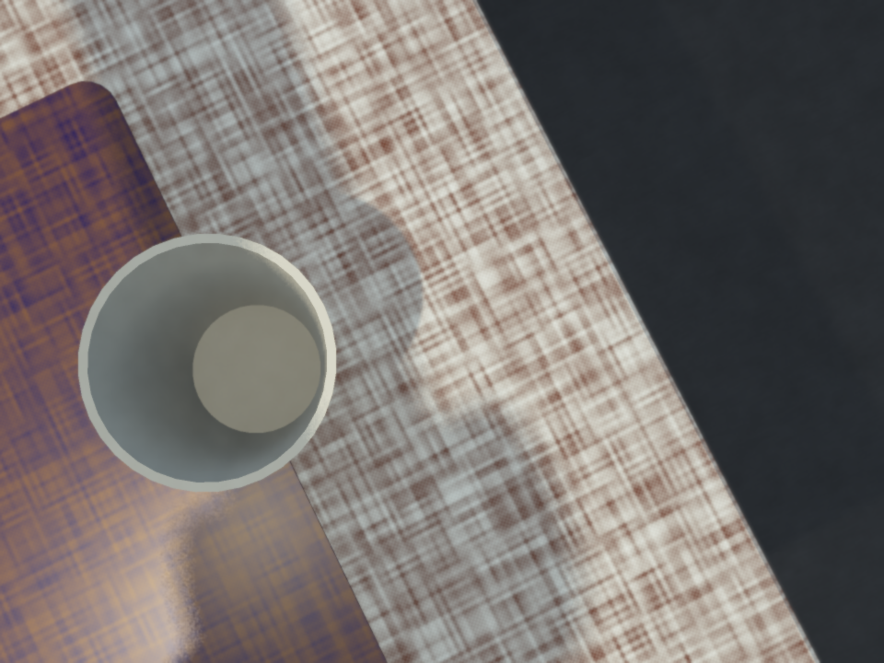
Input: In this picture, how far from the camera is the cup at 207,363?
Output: 40 centimetres
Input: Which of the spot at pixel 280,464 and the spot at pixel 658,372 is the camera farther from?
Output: the spot at pixel 658,372
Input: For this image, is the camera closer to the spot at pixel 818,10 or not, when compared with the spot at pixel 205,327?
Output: no
